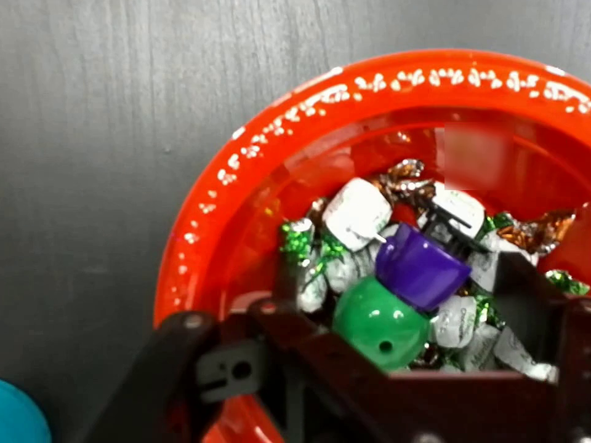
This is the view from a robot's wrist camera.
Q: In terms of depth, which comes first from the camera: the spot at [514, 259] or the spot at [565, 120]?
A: The spot at [565, 120].
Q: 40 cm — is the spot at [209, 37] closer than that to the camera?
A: Yes.
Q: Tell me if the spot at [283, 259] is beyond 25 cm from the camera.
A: No.
